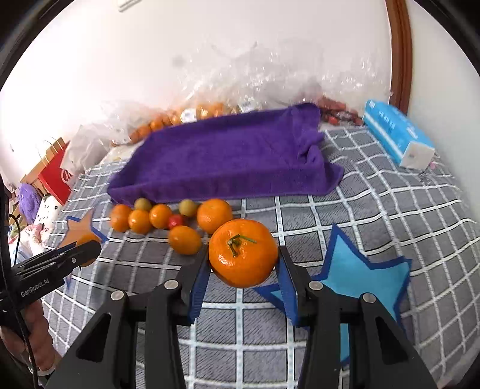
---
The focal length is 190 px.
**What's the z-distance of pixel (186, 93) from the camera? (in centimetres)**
42.8 centimeters

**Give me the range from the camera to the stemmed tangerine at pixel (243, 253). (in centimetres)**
9.5 centimeters

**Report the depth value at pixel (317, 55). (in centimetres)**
36.2 centimeters

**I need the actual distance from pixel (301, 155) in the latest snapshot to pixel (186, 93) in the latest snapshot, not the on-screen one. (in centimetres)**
37.9 centimeters

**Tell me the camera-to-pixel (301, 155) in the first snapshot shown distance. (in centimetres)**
25.4 centimeters

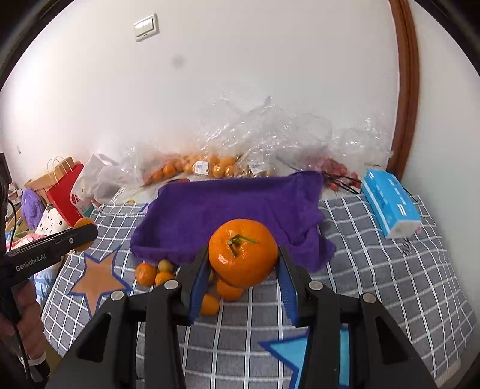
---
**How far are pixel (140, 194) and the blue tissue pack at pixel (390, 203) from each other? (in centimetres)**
63.0 centimeters

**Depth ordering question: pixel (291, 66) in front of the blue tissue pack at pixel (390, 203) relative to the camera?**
nope

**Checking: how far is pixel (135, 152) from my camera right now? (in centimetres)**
41.6 centimeters

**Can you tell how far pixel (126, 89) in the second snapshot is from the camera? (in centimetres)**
45.2 centimeters

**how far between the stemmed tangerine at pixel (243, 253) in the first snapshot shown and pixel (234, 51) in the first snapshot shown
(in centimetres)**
51.8 centimeters

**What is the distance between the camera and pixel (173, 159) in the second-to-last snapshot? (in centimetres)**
33.5 centimeters

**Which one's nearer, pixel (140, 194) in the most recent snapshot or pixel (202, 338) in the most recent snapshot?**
pixel (202, 338) in the most recent snapshot

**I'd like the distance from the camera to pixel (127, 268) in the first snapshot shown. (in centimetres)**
18.5 centimeters

